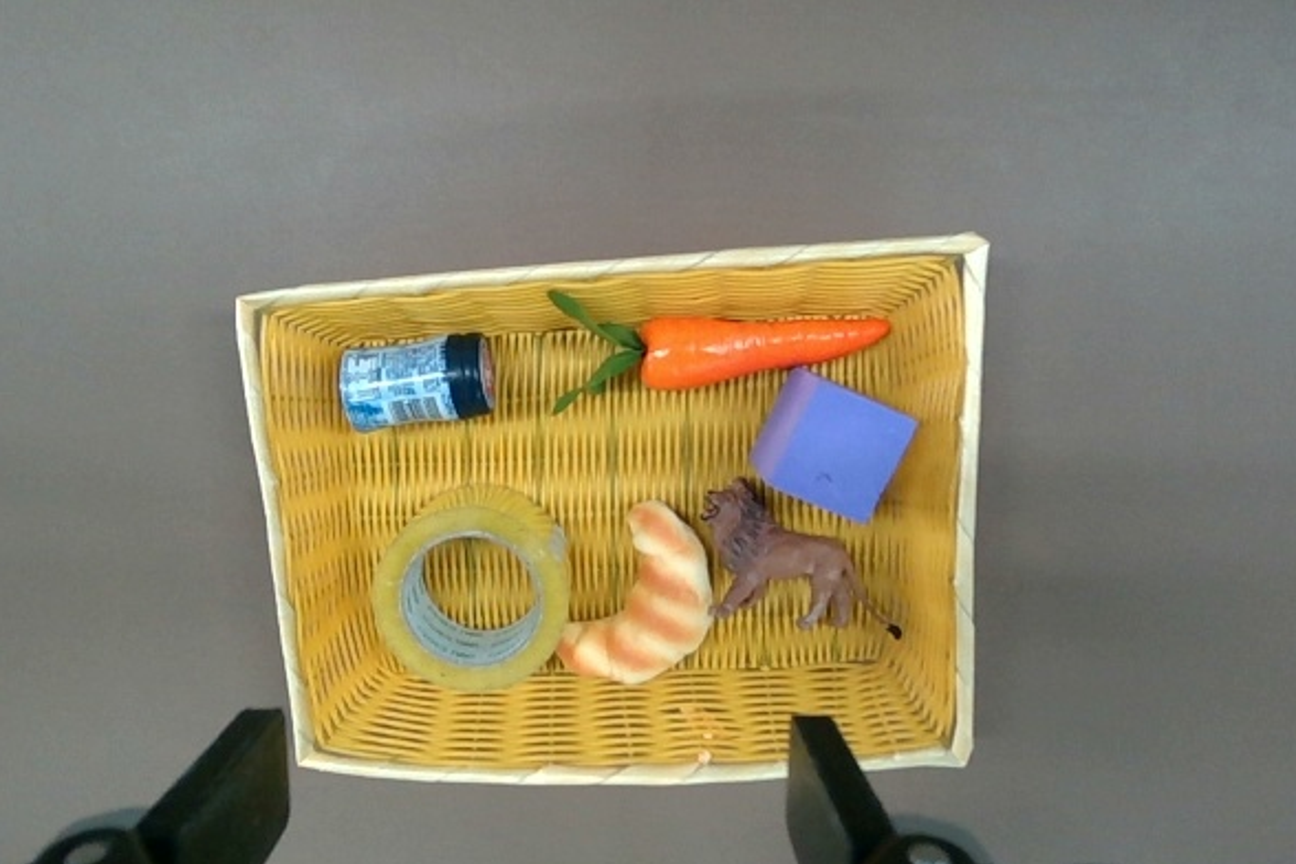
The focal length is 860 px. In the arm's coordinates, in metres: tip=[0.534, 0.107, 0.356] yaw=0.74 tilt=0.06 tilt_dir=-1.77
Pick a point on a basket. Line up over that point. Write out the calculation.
Basket: pixel (344, 488)
Where the gripper would land: (609, 432)
Error right in the picture ≈ -0.163 m
Error up in the picture ≈ -0.034 m
Picture right, in the arm's axes = (cos(yaw), sin(yaw)) = (cos(0.74), sin(0.74)) = (0.738, 0.674)
Picture up, in the arm's axes = (-sin(yaw), cos(yaw)) = (-0.674, 0.738)
Move = error right × picture right + error up × picture up = -0.163 × (0.738, 0.674) + (-0.034) × (-0.674, 0.738) = (-0.097, -0.135) m
Target = tip + move = (0.534, 0.107) + (-0.097, -0.135) = (0.437, -0.028) m
Distance to move = √((-0.097)² + (-0.135)²) = 0.166 m
Lined up already (within 0.02 m)? 0.166 ≥ 0.02, so no
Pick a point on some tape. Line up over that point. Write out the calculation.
Tape: pixel (452, 653)
Where the gripper would land: (609, 432)
Error right in the picture ≈ -0.091 m
Error up in the picture ≈ -0.122 m
Picture right, in the arm's axes = (cos(yaw), sin(yaw)) = (cos(0.74), sin(0.74)) = (0.738, 0.674)
Picture up, in the arm's axes = (-sin(yaw), cos(yaw)) = (-0.674, 0.738)
Move = error right × picture right + error up × picture up = -0.091 × (0.738, 0.674) + (-0.122) × (-0.674, 0.738) = (0.015, -0.151) m
Target = tip + move = (0.534, 0.107) + (0.015, -0.151) = (0.549, -0.044) m
Distance to move = √(0.015² + (-0.151)²) = 0.152 m
Lined up already (within 0.02 m)? 0.152 ≥ 0.02, so no
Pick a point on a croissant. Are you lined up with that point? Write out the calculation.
Croissant: pixel (638, 642)
Where the gripper would land: (609, 432)
Error right in the picture ≈ 0.017 m
Error up in the picture ≈ -0.120 m
Picture right, in the arm's axes = (cos(yaw), sin(yaw)) = (cos(0.74), sin(0.74)) = (0.738, 0.674)
Picture up, in the arm's axes = (-sin(yaw), cos(yaw)) = (-0.674, 0.738)
Move = error right × picture right + error up × picture up = 0.017 × (0.738, 0.674) + (-0.120) × (-0.674, 0.738) = (0.093, -0.077) m
Target = tip + move = (0.534, 0.107) + (0.093, -0.077) = (0.627, 0.030) m
Distance to move = √(0.093² + (-0.077)²) = 0.121 m
Lined up (within 0.02 m)? 0.121 ≥ 0.02, so no
